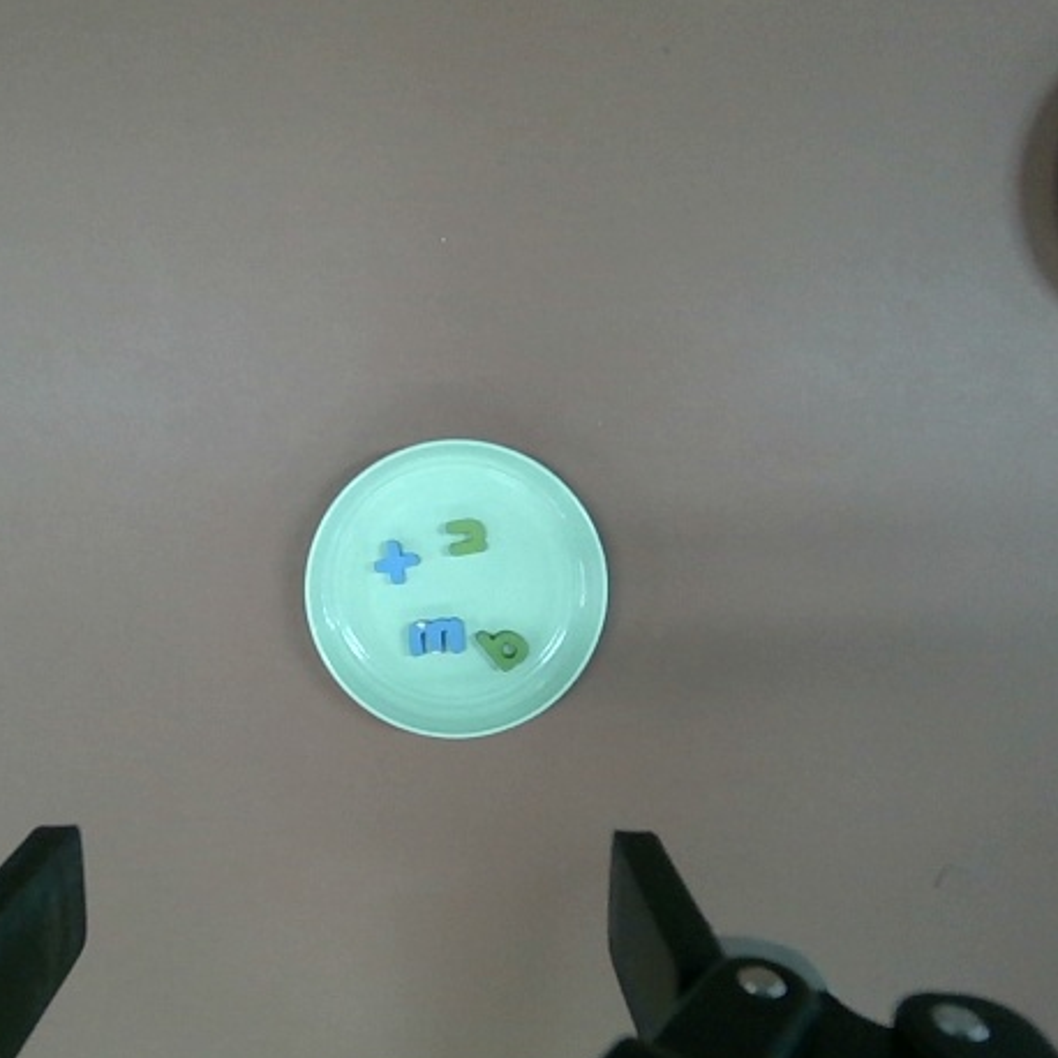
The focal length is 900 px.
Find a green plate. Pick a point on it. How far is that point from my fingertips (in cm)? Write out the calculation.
Where the fingertips would meet: pixel (346, 881), depth: about 16.4 cm
Green plate: pixel (458, 557), depth: about 61.2 cm
Forward = object depth - fingertip depth = 61.2 - 16.4 = 44.8 cm
Right of the fingertips: about 4.9 cm
Down from the fingertips: about -5.2 cm
Straight-line distance = sqrt(forward^2 + right^2 + down^2) = sqrt(44.8^2 + 4.9^2 + (-5.2)^2) = 45.4 cm
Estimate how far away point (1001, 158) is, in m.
0.583
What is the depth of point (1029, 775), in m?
0.628
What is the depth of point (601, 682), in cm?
62.4
